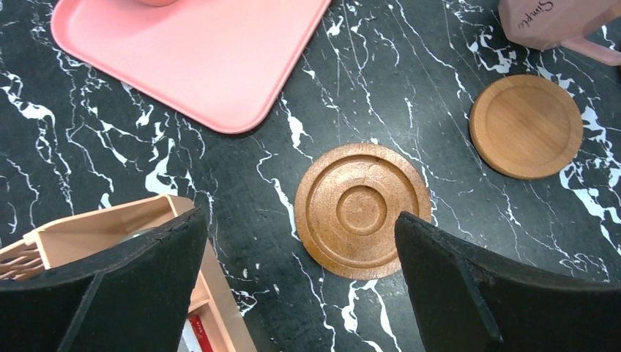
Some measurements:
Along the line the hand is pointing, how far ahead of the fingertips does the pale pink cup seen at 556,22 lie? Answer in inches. 6.2
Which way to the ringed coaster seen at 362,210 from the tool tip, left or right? right
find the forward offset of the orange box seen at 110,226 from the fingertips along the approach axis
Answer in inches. 1.5
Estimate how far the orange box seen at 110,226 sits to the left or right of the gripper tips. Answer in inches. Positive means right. -5.5
